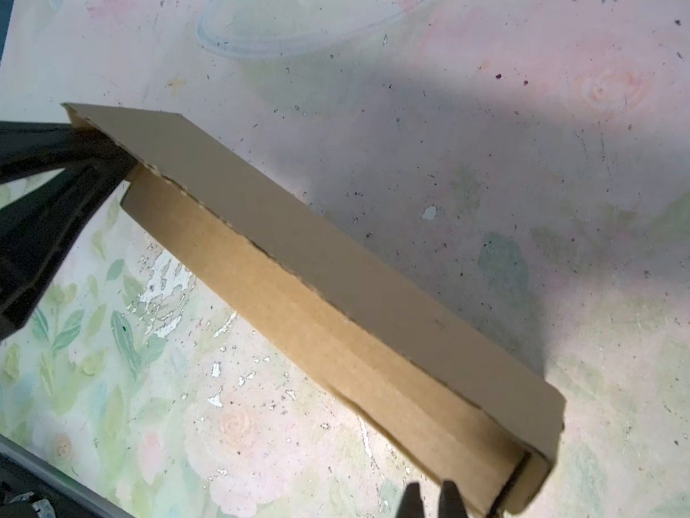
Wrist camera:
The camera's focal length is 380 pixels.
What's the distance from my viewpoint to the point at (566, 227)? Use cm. 23cm
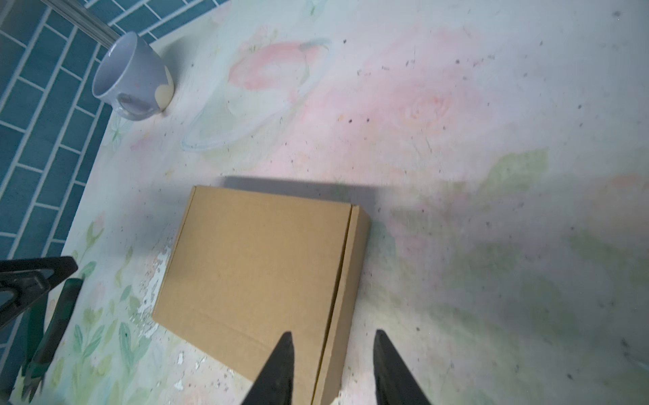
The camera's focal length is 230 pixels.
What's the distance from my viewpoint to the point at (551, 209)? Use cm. 16cm
